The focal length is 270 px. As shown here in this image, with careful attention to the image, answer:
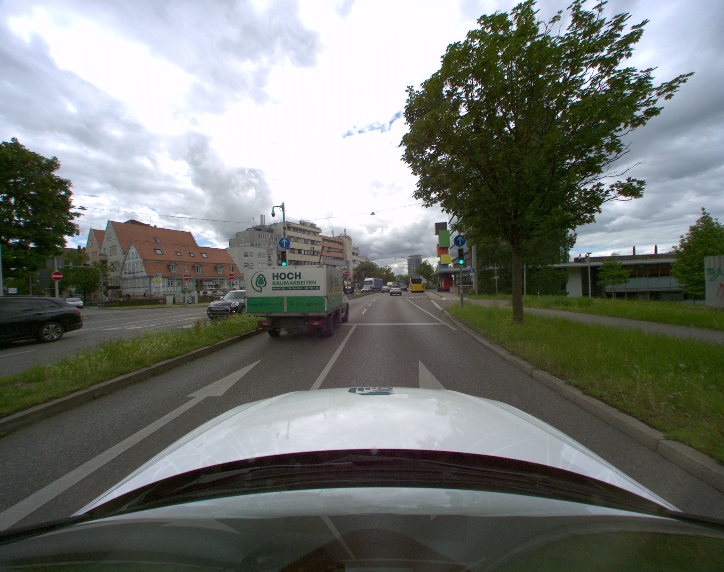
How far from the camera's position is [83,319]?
9261 millimetres

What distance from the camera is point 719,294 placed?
11.5 meters

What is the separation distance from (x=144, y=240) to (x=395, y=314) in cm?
5904

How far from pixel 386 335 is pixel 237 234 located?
8251 cm

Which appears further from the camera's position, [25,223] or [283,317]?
[25,223]

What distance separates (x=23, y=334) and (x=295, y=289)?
323 inches

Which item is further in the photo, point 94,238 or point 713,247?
point 94,238

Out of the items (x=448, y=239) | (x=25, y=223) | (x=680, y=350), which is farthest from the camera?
(x=448, y=239)

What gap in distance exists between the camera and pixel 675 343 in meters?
4.54

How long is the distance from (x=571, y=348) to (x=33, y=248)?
32.1 m

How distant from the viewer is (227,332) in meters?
7.71

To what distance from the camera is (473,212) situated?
8200 mm

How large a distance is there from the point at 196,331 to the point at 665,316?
14116mm

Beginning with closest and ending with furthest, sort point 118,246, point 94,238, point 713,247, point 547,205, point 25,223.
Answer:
1. point 547,205
2. point 25,223
3. point 713,247
4. point 118,246
5. point 94,238

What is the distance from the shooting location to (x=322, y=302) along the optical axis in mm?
6606

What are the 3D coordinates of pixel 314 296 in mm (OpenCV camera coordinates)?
(-1234, 290, 6413)

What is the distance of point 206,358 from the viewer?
591 cm

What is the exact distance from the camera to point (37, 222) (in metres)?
19.5

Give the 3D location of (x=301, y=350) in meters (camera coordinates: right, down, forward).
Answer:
(-1.61, 1.60, 6.66)

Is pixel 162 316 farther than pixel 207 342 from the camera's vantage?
Yes

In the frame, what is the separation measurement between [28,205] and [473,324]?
30402mm

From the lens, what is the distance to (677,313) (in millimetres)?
8393

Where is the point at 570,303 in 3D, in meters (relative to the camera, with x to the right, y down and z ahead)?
(10.95, 1.00, 14.56)
